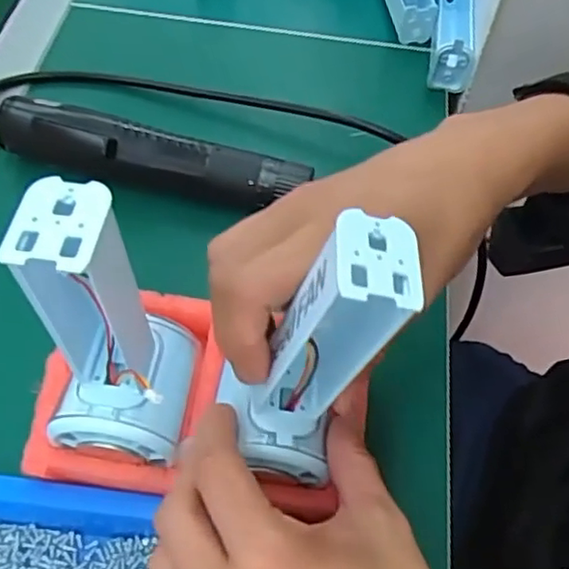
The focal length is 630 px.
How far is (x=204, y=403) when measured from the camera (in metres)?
0.29

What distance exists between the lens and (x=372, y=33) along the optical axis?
1.630 ft

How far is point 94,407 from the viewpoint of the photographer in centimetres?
25.1

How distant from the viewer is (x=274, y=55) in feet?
1.66

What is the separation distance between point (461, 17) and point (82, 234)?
1.455ft

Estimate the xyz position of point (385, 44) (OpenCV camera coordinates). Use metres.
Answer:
(0.079, -0.187, 0.493)

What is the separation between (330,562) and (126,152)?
0.27 metres

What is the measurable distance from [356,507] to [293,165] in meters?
0.21

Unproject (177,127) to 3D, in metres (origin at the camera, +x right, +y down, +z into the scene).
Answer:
(-0.078, -0.113, 0.455)

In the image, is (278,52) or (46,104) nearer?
(46,104)

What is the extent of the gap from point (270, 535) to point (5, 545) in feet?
0.51

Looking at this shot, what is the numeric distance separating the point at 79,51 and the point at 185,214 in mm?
220

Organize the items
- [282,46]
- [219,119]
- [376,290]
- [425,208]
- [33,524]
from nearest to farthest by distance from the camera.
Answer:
[376,290] < [425,208] < [33,524] < [219,119] < [282,46]

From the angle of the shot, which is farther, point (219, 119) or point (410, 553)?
point (219, 119)

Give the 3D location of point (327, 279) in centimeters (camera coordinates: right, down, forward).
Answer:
(1.3, -0.1, 18.7)

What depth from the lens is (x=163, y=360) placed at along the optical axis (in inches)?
10.77

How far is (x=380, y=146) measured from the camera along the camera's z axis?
1.398 feet

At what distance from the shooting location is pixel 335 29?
49.5cm

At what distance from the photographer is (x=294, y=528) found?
0.20m

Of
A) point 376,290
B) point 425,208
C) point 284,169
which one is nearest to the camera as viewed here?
point 376,290

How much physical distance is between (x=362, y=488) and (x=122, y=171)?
0.25m

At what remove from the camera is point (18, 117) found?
0.38 metres

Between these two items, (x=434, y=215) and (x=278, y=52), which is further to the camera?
(x=278, y=52)
